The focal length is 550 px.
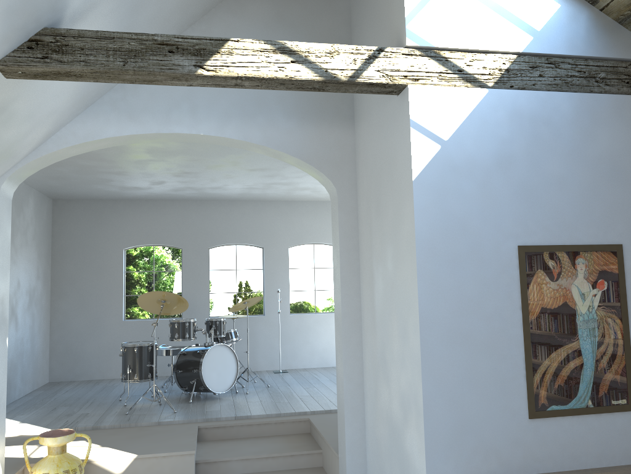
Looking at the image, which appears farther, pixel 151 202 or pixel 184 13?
pixel 151 202

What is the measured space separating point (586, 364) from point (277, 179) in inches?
208

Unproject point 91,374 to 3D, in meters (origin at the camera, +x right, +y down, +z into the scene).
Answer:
(-3.62, 2.22, 8.83)

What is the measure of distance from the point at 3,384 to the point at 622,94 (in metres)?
4.89

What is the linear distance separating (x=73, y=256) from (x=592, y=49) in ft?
26.4

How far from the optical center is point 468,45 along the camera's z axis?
11.4ft

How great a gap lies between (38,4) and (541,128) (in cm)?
301

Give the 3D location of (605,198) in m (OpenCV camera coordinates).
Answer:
(1.88, -0.25, 3.55)

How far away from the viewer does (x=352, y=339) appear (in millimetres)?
4436

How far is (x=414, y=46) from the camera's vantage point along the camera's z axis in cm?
342

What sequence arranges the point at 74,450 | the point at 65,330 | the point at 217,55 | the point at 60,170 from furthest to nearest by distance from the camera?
the point at 65,330
the point at 60,170
the point at 74,450
the point at 217,55

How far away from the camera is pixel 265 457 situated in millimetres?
5157

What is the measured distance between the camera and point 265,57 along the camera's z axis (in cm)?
323

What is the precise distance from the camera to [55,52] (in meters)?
3.02

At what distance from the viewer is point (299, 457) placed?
17.2 ft

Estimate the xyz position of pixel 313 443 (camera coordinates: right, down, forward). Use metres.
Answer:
(-0.02, 2.07, 5.49)

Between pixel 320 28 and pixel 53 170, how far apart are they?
417cm

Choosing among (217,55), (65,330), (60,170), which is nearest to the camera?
(217,55)

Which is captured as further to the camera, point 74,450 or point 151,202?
point 151,202

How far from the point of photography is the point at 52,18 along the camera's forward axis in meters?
3.01

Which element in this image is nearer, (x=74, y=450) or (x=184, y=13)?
(x=184, y=13)

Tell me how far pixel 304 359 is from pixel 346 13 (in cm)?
628

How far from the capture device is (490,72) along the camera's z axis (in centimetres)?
350
